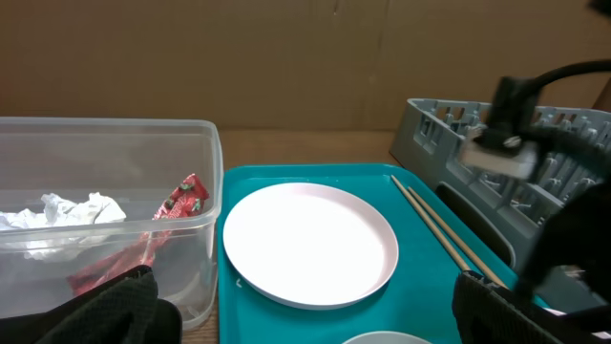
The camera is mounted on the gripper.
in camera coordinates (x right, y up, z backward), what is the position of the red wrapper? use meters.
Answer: (-0.117, -0.030, -0.294)
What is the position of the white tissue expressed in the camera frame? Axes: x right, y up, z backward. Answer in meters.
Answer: (-0.201, -0.037, -0.301)
